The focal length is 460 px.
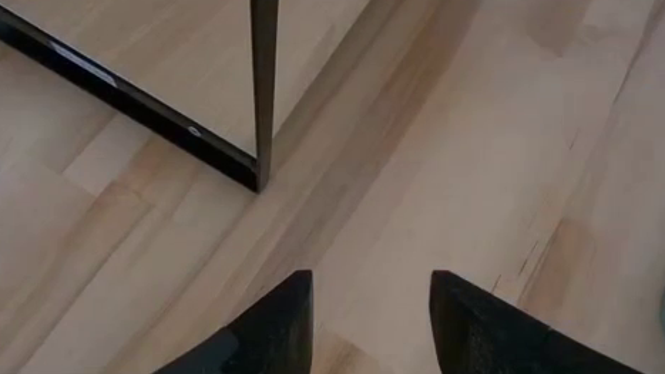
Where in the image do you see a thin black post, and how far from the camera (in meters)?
(259, 61), 0.135 meters

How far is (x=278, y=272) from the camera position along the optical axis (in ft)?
0.81

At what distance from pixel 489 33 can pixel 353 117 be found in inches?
4.75

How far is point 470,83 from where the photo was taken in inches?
12.12

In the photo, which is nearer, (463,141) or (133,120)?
(133,120)

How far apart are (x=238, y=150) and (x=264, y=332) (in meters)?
0.16

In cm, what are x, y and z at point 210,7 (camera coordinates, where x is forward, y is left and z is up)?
(23.9, 6.2, 9.0)

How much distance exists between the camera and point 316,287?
0.815ft

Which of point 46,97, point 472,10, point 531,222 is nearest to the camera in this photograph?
point 46,97

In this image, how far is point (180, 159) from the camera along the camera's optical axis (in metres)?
0.26

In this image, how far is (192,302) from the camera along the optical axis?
0.24 metres

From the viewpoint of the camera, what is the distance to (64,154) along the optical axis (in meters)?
0.25

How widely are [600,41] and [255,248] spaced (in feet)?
0.95

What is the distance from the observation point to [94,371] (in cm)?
21.8

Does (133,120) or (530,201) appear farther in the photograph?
(530,201)

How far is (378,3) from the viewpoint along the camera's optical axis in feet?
1.04

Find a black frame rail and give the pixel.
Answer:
(79,71)

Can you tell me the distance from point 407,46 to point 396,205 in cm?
11.1

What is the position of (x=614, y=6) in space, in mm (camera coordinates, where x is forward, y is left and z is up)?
(352, -213, 136)
